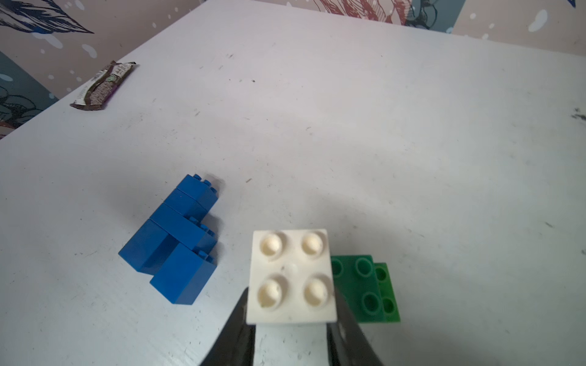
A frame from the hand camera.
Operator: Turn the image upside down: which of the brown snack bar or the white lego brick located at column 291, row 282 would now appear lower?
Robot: the brown snack bar
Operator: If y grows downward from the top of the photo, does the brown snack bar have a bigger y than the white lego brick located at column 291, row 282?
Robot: no
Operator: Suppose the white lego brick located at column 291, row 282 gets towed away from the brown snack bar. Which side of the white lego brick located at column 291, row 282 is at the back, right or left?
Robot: left
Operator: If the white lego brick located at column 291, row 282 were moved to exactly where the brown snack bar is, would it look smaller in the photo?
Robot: yes
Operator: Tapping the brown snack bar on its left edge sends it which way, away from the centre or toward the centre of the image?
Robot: toward the centre
